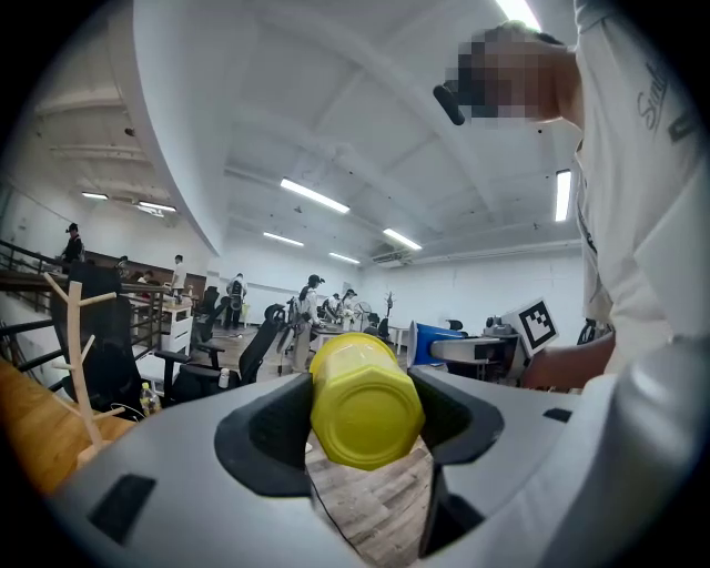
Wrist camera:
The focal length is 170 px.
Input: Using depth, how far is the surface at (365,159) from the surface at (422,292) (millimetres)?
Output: 3887
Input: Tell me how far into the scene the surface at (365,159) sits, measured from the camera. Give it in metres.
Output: 2.468
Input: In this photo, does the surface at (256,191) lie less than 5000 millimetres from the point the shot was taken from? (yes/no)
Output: yes
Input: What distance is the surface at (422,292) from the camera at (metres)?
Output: 4.942
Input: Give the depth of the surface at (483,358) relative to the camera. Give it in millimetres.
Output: 175
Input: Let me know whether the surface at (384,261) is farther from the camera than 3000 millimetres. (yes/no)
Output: yes
